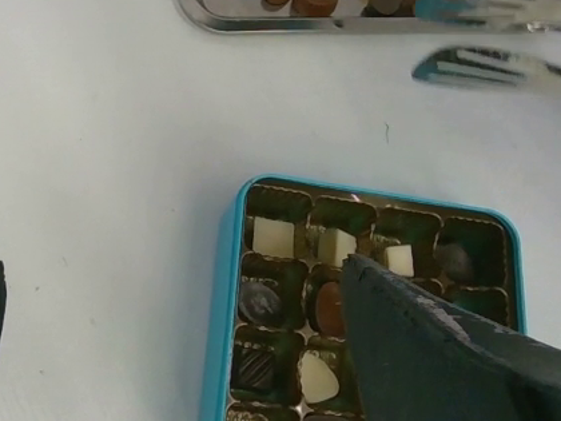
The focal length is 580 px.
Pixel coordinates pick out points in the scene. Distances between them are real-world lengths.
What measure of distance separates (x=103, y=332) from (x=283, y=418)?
0.123 metres

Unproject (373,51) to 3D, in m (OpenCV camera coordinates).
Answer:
(0.072, -0.128, 0.479)

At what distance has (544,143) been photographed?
19.58 inches

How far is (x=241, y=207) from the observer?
353 mm

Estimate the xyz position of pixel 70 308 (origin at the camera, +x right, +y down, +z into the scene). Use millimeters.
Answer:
(-135, 63, 355)

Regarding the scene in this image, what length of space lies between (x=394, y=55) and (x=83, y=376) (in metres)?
0.340

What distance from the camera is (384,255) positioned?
396mm

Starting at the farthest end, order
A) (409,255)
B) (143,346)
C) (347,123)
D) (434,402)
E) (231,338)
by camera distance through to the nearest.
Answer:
(347,123), (409,255), (143,346), (231,338), (434,402)

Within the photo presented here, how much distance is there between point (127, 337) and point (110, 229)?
7.2 centimetres

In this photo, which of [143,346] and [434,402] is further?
[143,346]

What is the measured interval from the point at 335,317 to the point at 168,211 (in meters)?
0.130

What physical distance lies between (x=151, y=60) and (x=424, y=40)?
0.743ft

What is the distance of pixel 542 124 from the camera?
0.502m

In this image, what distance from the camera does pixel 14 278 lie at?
1.145 feet

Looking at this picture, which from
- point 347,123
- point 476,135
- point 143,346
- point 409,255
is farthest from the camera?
point 476,135

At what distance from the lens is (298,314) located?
0.376 m

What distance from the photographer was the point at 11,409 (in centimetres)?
32.8

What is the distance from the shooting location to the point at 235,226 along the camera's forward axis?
355 mm

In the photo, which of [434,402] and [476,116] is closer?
[434,402]

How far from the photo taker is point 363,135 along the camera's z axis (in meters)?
0.453

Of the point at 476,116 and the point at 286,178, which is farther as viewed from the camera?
the point at 476,116

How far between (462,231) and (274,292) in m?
0.129

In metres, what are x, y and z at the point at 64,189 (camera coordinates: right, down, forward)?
(-0.147, -0.014, 0.375)
